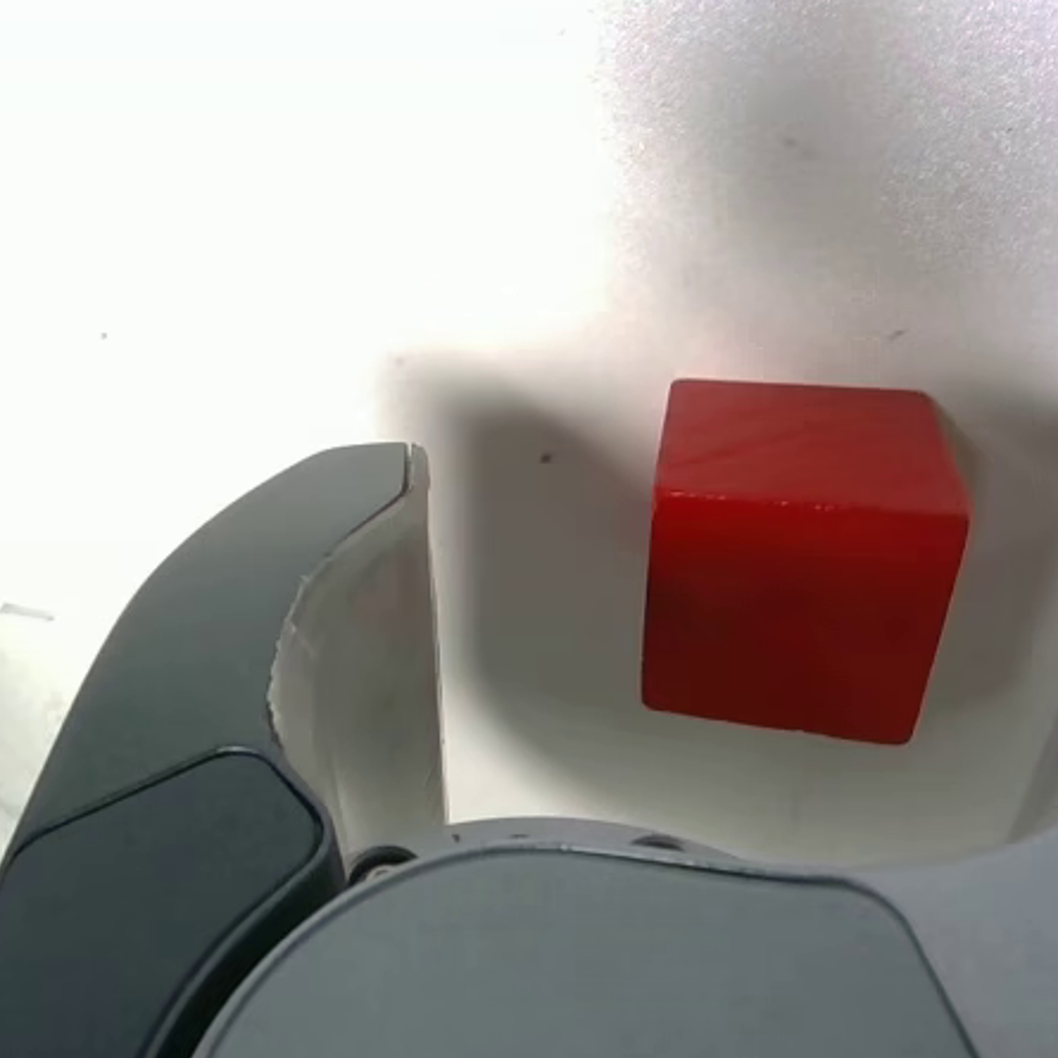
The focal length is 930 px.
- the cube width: 40mm.
